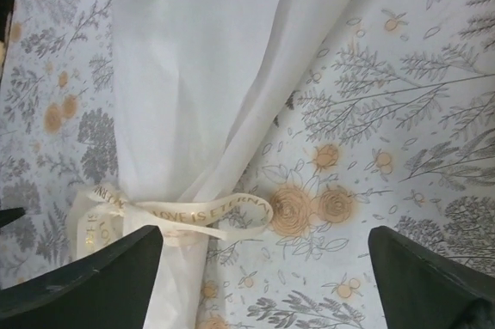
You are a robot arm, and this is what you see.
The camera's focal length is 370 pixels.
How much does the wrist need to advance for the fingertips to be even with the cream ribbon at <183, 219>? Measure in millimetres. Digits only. 94
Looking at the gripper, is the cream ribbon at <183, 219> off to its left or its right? left
